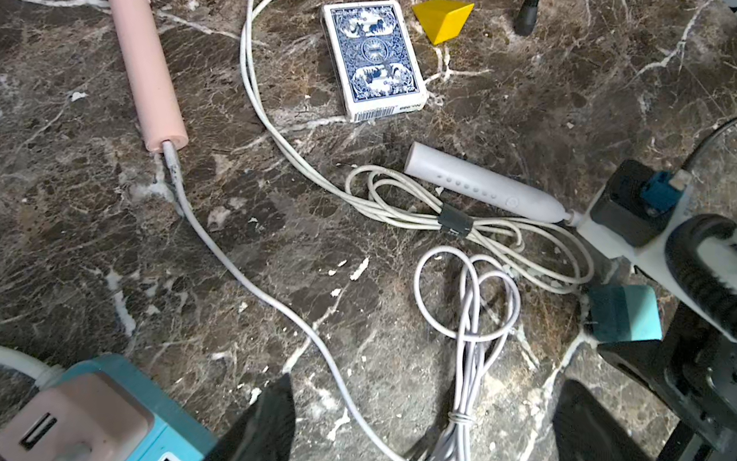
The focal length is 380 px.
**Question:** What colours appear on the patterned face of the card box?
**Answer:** Blue and white

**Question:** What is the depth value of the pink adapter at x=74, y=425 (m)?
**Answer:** 0.185 m

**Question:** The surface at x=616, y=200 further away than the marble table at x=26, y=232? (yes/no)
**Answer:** no

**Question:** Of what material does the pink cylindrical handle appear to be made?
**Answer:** The pink cylindrical handle appears to be made of plastic.

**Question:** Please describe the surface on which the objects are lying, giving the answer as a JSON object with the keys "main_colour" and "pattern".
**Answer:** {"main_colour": "brown", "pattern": "marbled with pale veins"}

